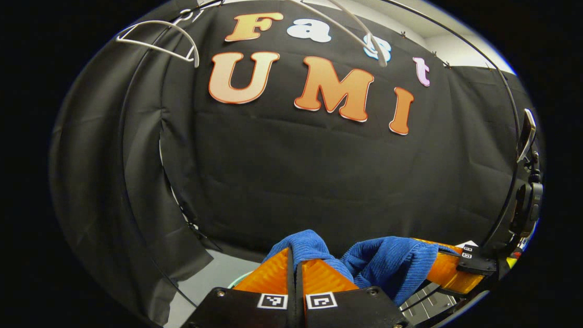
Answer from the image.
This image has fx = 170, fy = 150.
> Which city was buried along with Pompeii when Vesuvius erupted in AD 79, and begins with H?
Herculaneum
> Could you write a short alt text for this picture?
A fisheye view of a gripper's orange fingers by some blue fabric, with a dark curtain behind.
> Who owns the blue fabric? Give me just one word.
Unknown
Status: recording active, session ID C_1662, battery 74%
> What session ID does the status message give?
C_1662
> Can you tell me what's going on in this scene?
A wide fisheye camera looks past orange gripper fingers with black-and-white square markers toward a piece of blue fabric. Behind it hangs a black curtain decorated with letters that spell "Fast UMI". Another orange gripper-like part reaches in from the right.
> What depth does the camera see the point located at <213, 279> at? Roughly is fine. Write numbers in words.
Seven hundred one millimetres.
